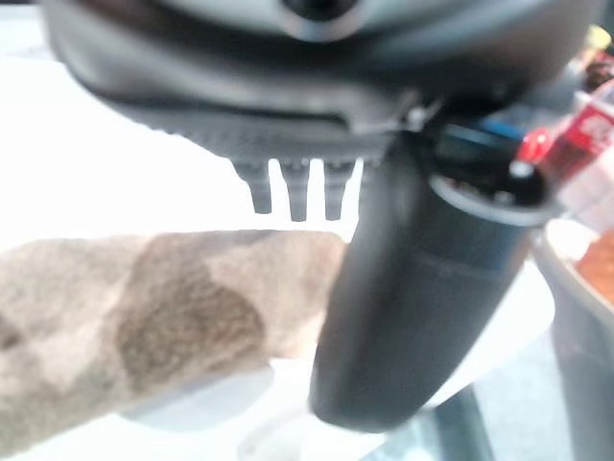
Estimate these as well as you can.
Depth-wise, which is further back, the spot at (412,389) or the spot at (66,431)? Of the spot at (412,389) and the spot at (66,431), the one sitting further away is the spot at (66,431).
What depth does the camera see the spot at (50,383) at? The spot at (50,383) lies at roughly 9.5cm from the camera.
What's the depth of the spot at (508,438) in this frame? The depth of the spot at (508,438) is 20.6cm.
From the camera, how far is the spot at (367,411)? The z-distance from the camera to the spot at (367,411) is 7.6cm.
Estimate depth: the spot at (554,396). In this image, the depth of the spot at (554,396) is roughly 24.4cm.
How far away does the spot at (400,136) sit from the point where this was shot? Along the camera's viewing axis, the spot at (400,136) is 5.4cm out.
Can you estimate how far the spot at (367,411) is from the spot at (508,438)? The 3D distance between the spot at (508,438) and the spot at (367,411) comes to 20.2cm.
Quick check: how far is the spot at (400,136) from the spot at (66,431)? The 3D distance between the spot at (400,136) and the spot at (66,431) comes to 13.5cm.
